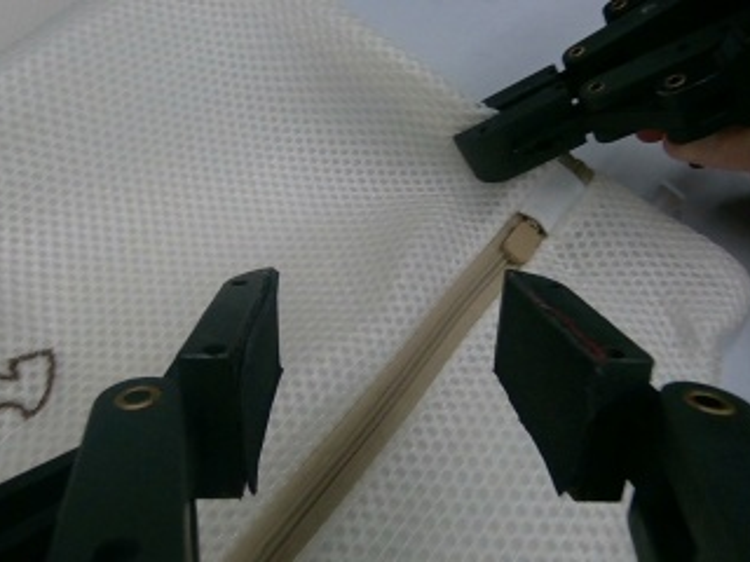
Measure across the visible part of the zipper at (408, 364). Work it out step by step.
Real size ≈ 1.5 cm
Opposite edges: (396, 354), (430, 383)
Size in the image = √((430 - 396)² + (383 - 354)²) = 45 px
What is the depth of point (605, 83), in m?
0.170
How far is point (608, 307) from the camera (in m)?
0.187
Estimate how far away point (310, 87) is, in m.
0.216
